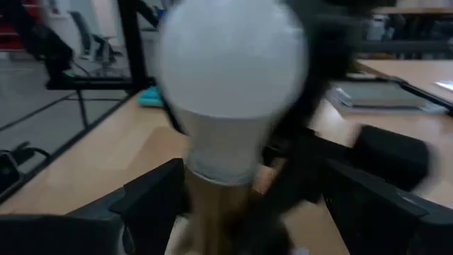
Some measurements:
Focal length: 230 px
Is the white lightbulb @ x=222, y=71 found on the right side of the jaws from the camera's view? no
